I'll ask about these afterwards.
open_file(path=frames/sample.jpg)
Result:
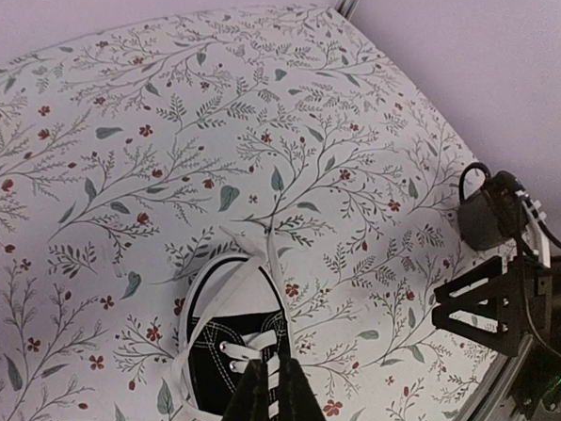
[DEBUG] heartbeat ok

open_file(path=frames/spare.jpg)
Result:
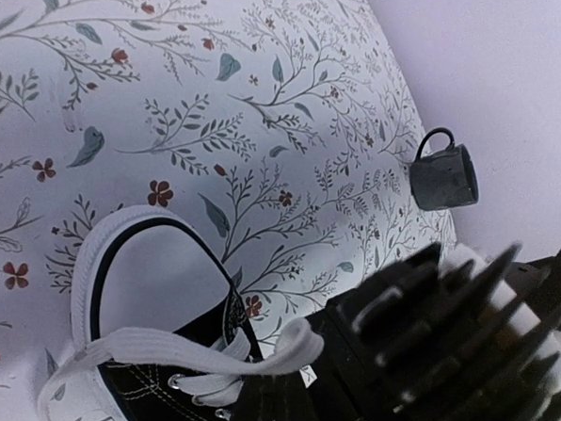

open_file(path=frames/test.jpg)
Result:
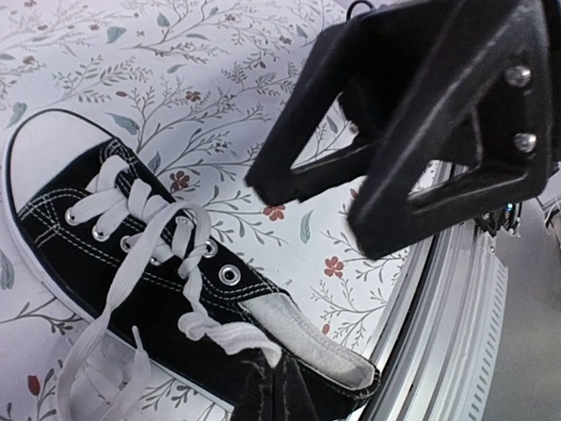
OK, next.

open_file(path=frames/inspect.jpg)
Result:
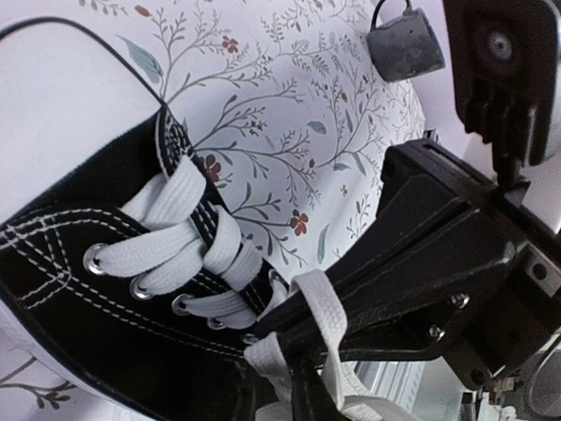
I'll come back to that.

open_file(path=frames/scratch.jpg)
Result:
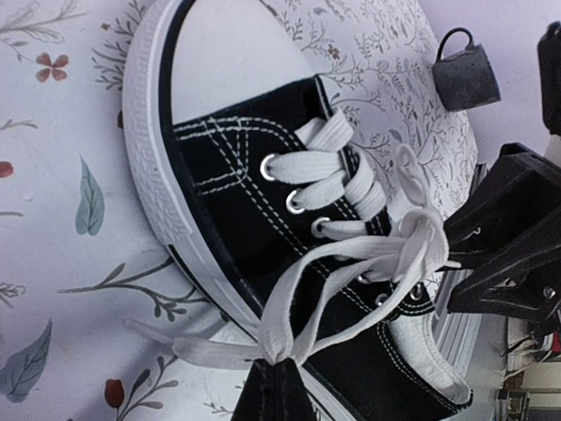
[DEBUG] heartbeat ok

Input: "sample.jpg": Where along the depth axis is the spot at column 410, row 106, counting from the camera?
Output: 511 mm.
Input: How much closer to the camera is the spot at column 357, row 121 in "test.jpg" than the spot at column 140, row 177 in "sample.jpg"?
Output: 178 mm.
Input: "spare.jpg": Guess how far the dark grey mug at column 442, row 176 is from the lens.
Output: 408 mm.
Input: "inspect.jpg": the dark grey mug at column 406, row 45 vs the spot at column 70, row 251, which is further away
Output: The dark grey mug at column 406, row 45.
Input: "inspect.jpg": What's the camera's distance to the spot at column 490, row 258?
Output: 81 mm.
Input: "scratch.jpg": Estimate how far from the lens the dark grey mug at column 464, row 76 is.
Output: 373 mm.
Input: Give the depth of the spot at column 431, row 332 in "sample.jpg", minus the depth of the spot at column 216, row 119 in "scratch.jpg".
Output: 230 mm.
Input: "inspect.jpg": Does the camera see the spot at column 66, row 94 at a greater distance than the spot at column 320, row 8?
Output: No.
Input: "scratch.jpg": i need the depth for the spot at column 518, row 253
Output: 108 mm.
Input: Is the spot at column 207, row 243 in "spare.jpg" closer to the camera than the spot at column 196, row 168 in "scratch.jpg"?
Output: No.
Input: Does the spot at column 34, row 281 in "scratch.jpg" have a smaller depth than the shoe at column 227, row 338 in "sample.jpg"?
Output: Yes.
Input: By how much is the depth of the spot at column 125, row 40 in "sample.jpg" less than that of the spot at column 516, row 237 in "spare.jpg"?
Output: 162 mm.
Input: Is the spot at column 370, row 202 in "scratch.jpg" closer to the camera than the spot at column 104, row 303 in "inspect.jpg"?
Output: No.
